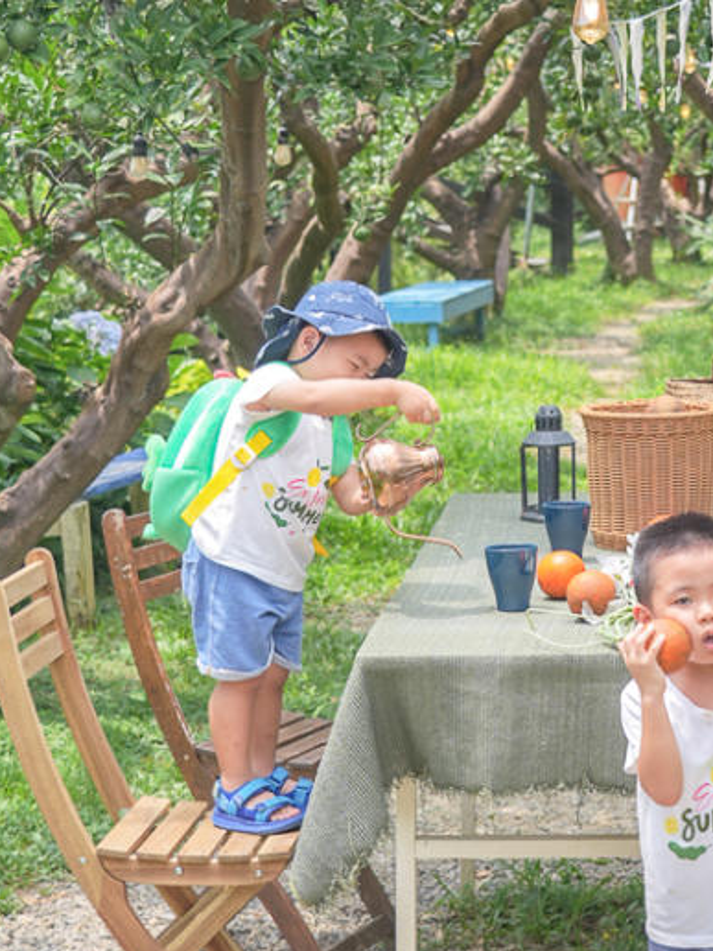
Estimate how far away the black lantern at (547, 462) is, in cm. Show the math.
Endpoints: (541, 405), (541, 521)
Real size ≈ 26.9 cm
Size in pixels = 521 - 405 = 116 px
Focal length ≈ 1800 px
Distance = focal length * real size / size in pixels = 1800 * 26.9 / 116 = 417.4 cm
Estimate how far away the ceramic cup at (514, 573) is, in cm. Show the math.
Endpoints: (511, 543), (511, 612)
Real size ≈ 13.0 cm
Size in pixels = 612 - 543 = 69 px
Distance = focal length * real size / size in pixels = 1800 * 13.0 / 69 = 339.1 cm
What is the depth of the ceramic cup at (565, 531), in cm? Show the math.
Endpoints: (581, 500), (581, 556)
Real size ≈ 11.8 cm
Size in pixels = 556 - 500 = 56 px
Distance = focal length * real size / size in pixels = 1800 * 11.8 / 56 = 379.3 cm
